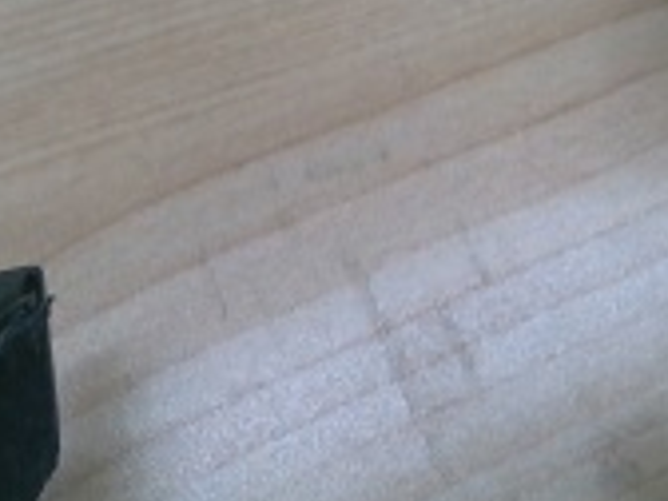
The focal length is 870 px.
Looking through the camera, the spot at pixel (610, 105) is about 133 millimeters away.
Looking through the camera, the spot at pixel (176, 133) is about 129 millimeters away.
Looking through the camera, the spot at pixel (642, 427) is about 115 millimeters away.
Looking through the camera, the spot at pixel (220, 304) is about 119 millimeters away.
